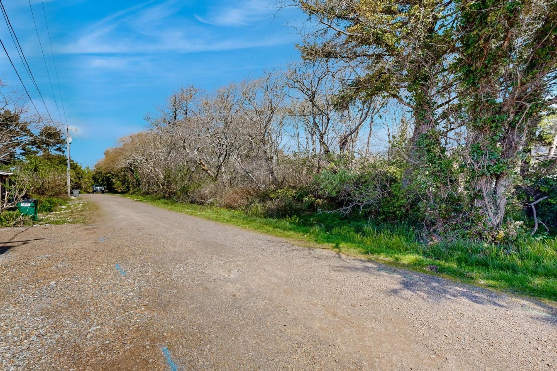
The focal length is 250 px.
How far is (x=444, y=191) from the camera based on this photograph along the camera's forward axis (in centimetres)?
646

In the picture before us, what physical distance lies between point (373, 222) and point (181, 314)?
23.9 feet

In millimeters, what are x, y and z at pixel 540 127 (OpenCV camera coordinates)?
(6007, -1341, 5676)

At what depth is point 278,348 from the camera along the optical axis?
2.45m

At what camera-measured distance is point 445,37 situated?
6.80 m

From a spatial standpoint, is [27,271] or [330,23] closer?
[27,271]

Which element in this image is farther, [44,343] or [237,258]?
[237,258]

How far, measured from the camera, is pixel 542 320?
302 centimetres

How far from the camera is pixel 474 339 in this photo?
2.62m

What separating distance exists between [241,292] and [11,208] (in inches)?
467

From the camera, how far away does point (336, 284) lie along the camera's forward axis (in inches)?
157

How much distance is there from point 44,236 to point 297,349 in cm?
841

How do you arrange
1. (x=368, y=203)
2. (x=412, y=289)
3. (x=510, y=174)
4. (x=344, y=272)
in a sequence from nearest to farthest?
(x=412, y=289) → (x=344, y=272) → (x=510, y=174) → (x=368, y=203)

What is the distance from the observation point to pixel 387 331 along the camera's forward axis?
2.73 m

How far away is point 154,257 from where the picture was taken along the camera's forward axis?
17.4 ft

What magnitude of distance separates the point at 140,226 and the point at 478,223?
10.3 m

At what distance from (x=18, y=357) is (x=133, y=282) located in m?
1.70

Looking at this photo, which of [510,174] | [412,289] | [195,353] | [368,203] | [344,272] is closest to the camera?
[195,353]

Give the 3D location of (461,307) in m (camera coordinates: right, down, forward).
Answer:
(2.44, 1.64, 3.31)

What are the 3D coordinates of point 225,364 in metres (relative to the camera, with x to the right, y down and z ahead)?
(-0.48, 1.61, 2.22)

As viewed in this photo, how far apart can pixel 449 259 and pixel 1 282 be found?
26.7 feet

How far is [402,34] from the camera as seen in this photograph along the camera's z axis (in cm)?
740

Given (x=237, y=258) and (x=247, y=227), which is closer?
(x=237, y=258)
